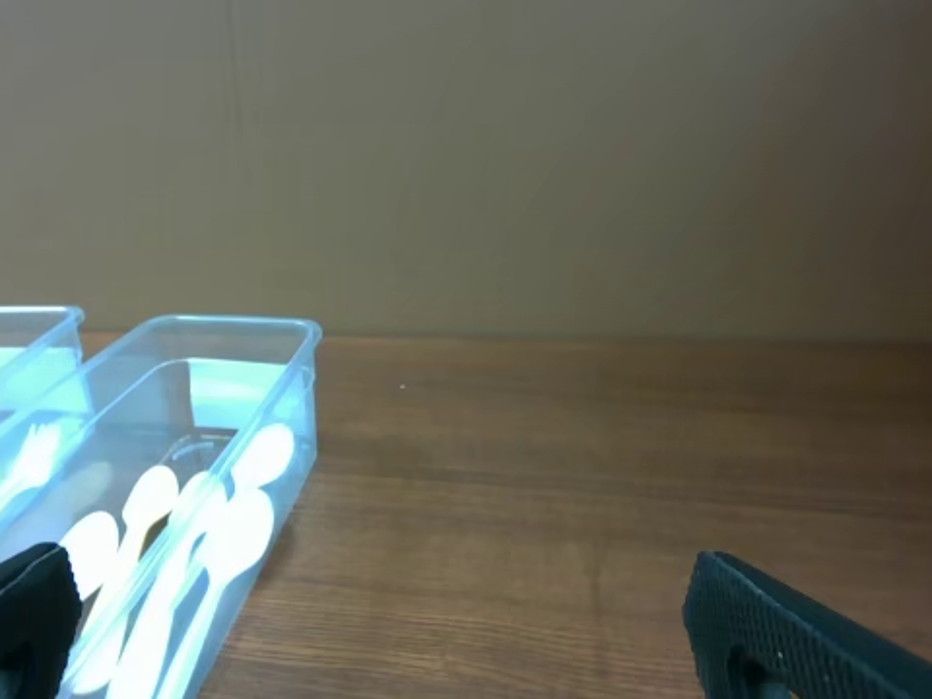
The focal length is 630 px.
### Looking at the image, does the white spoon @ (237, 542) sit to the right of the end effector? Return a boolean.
false

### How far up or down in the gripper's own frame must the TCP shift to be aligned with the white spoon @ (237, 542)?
15.4 centimeters down

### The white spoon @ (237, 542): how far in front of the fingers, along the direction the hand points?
17.9 centimeters

